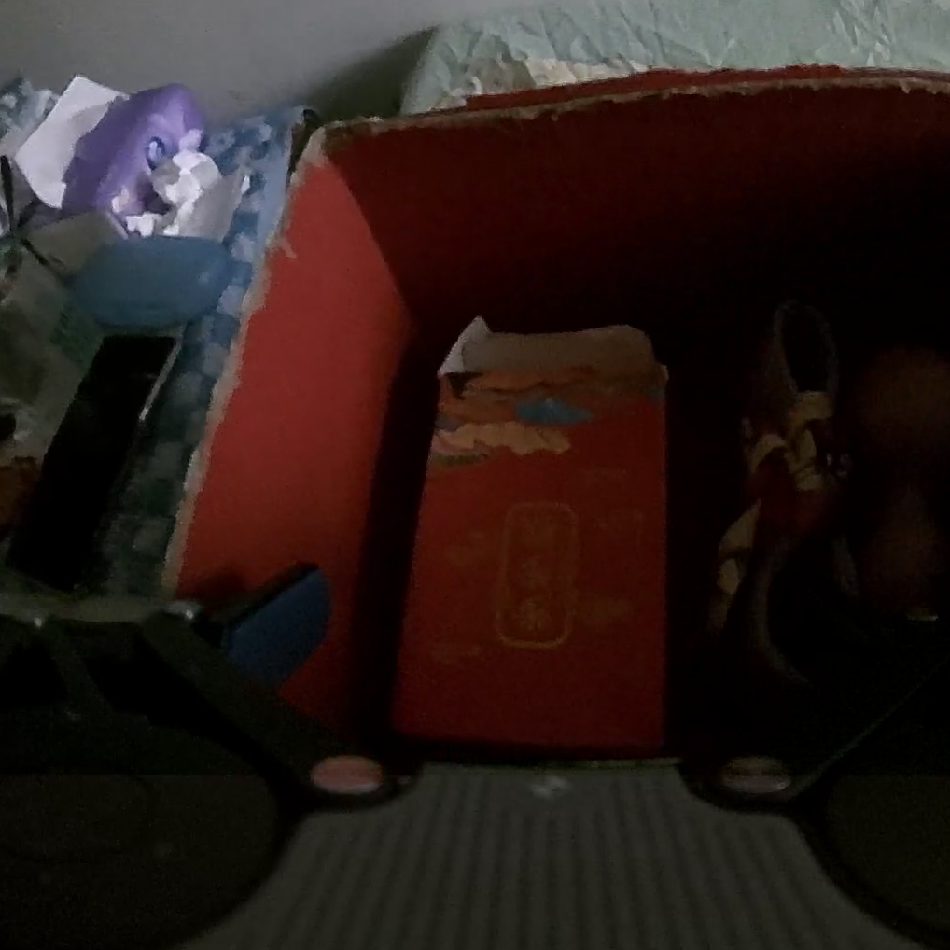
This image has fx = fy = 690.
> check: width of the red cardboard box at (x=535, y=614) < 20 centimetres?
yes
> What's the z-distance of the purple toy at (x=161, y=121) from the camera in centimetres?
~44.3 centimetres
> Kindly provide the distance between the red cardboard box at (x=535, y=614) and the purple toy at (x=161, y=121). (Unit: centimetres)
~47.4 centimetres
